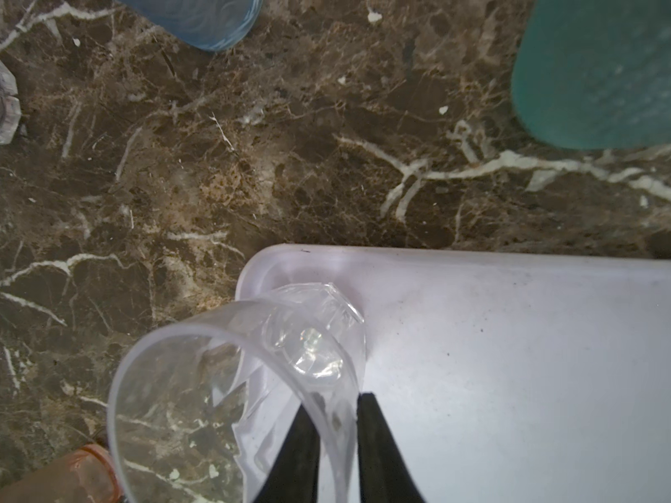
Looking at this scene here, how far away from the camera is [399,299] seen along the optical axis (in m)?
0.154

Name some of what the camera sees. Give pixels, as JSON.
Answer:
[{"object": "clear faceted glass", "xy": [307, 344]}]

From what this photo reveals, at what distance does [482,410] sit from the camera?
5.89 inches

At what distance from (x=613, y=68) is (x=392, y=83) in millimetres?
98

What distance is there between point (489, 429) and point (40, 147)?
1.171 ft

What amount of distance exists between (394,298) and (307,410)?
8.7 cm

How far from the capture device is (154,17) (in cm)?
13.8

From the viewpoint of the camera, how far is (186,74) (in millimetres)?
176

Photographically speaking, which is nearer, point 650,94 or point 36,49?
point 650,94

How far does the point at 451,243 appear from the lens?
5.75 inches

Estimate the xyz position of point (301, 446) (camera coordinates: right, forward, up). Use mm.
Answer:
(-8, 71, -46)

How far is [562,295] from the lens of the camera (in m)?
0.132

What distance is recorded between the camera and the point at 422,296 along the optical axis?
0.493 ft

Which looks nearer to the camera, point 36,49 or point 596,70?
point 596,70

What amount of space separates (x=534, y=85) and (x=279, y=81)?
4.89 inches

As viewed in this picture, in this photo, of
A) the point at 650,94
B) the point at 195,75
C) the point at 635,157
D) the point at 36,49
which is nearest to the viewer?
the point at 650,94

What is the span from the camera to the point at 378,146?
5.90 inches

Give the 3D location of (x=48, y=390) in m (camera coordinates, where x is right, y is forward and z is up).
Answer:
(-0.256, 0.256, -0.116)
